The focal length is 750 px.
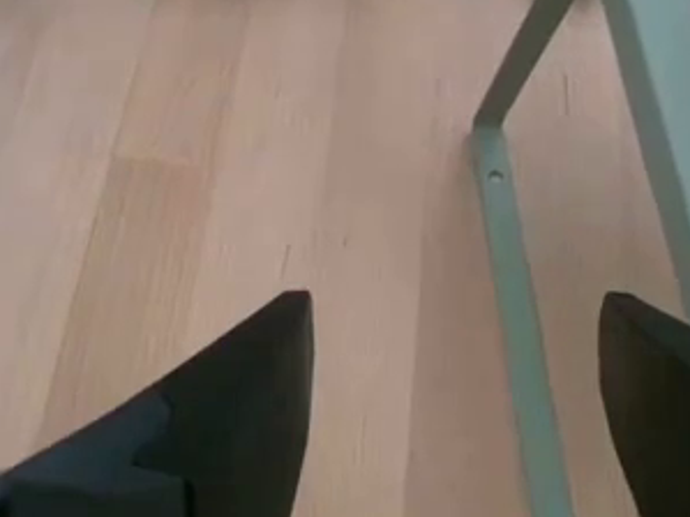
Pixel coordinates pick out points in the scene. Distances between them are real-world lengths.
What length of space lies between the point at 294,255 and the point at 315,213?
0.070 feet

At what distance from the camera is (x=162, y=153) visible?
0.33 meters

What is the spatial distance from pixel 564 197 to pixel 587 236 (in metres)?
0.02

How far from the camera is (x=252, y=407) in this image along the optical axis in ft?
0.25

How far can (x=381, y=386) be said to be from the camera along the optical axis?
0.999 feet

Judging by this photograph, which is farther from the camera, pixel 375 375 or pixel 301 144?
pixel 301 144

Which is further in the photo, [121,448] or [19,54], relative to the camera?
[19,54]

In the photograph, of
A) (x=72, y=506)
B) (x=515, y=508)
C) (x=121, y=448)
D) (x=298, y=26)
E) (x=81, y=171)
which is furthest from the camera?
(x=298, y=26)

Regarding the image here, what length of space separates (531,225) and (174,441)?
0.953 ft

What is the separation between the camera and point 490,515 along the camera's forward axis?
290mm

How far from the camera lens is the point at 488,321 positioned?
318 millimetres

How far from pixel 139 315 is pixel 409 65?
17.2 centimetres

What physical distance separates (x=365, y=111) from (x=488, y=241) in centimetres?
8.4

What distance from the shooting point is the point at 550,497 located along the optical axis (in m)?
0.29

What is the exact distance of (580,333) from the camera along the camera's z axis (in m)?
0.32

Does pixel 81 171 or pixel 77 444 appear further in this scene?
pixel 81 171

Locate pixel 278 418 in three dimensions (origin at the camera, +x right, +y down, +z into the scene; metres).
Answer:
(-0.007, 0.018, 0.087)

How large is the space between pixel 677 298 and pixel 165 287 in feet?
0.73

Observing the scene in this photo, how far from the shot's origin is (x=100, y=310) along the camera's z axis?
0.31 metres

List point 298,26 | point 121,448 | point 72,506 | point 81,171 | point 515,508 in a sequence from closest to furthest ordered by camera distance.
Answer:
point 72,506 → point 121,448 → point 515,508 → point 81,171 → point 298,26

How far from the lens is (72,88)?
1.118ft

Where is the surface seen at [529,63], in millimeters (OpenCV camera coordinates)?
(75, -79, 296)

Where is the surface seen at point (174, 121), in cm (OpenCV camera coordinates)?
(-7.7, -6.3, 33.9)
